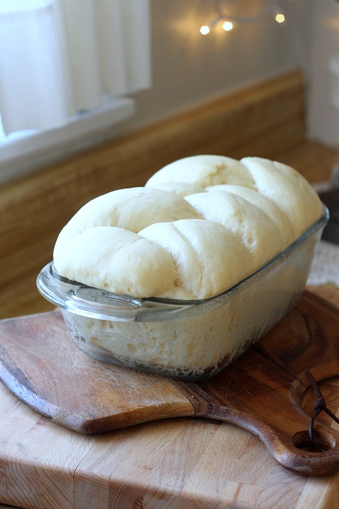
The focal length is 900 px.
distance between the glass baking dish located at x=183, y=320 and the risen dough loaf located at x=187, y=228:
71 millimetres
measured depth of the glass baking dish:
664 millimetres
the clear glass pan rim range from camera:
652 millimetres
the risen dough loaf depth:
682 millimetres
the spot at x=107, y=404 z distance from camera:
690 millimetres
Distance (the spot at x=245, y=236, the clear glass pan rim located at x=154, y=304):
101 millimetres
